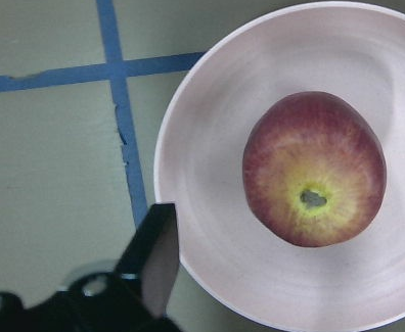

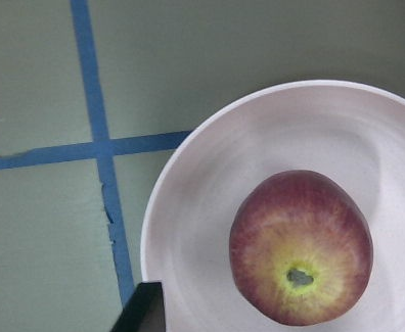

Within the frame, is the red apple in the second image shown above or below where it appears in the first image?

below

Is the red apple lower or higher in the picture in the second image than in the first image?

lower

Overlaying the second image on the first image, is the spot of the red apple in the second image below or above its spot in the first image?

below

